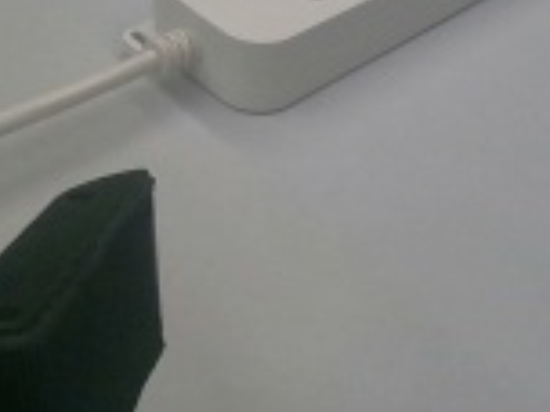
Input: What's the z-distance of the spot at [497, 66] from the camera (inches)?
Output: 12.2 in
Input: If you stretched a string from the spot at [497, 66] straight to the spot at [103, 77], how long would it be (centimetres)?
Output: 15.5 cm
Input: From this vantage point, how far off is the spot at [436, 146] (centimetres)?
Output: 27.7 cm
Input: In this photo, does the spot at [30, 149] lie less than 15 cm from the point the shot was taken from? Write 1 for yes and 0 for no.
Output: 0
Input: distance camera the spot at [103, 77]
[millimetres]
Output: 261 mm
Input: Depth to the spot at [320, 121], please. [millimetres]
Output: 282 mm
